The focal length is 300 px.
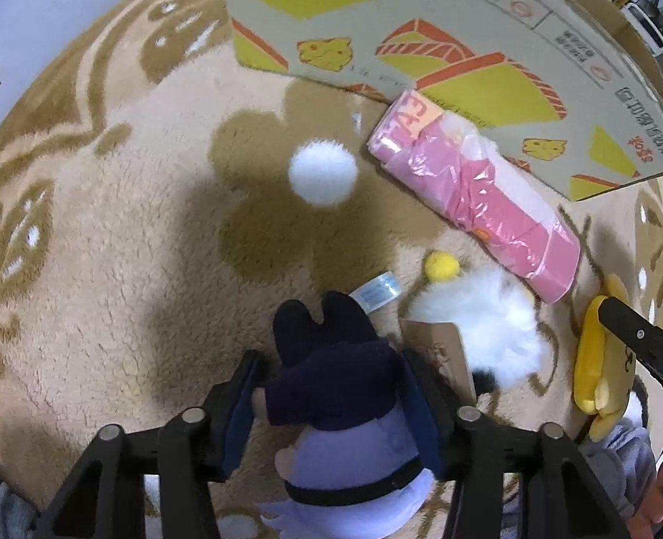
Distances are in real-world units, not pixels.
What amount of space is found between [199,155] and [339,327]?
101 mm

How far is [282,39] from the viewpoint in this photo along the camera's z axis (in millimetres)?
112

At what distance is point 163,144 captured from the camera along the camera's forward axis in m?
0.12

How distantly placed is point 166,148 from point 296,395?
12.6 cm

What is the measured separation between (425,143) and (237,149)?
85mm

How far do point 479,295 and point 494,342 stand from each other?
20mm

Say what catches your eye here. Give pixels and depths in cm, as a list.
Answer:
- white pompom (324, 171): 13.6 cm
- open cardboard box (432, 34): 8.8 cm
- white fluffy toy (486, 322): 10.0 cm
- doll (335, 400): 8.7 cm
- beige carpet (116, 254): 11.3 cm

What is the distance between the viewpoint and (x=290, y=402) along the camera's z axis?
0.09m

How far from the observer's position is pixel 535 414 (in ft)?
0.46

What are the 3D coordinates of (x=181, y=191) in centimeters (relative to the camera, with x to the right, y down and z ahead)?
(-6.8, -3.6, 12.2)

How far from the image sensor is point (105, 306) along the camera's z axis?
111mm

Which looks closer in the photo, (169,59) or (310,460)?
(310,460)

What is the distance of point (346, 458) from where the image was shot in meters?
0.08

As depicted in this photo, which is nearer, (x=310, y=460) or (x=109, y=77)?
(x=310, y=460)

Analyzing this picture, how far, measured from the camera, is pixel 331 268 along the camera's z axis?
0.13 m

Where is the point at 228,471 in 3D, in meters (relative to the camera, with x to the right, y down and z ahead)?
(-0.027, 0.052, 0.061)

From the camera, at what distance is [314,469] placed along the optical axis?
0.271ft

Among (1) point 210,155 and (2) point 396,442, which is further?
(1) point 210,155
